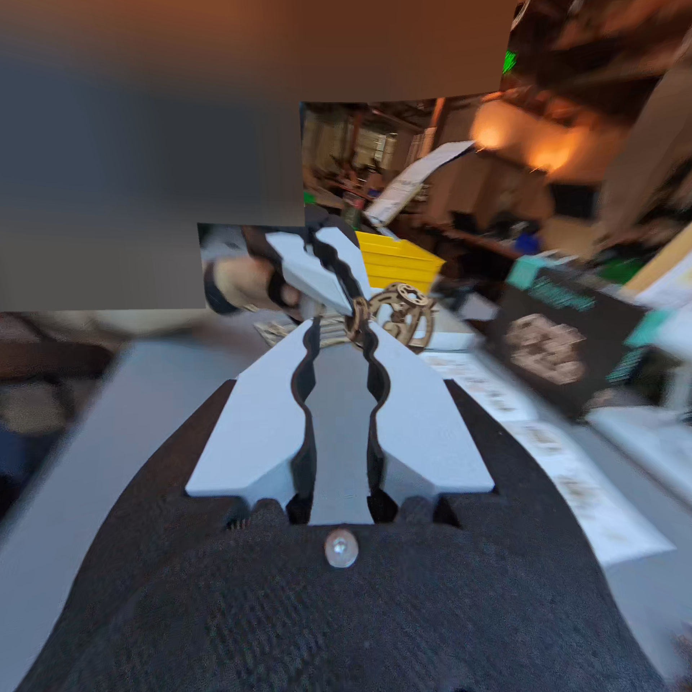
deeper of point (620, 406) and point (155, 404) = point (620, 406)
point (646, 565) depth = 0.237 meters
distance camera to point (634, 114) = 4.571 meters
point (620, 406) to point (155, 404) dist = 0.640 meters
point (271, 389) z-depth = 0.091 meters
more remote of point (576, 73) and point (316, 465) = point (576, 73)
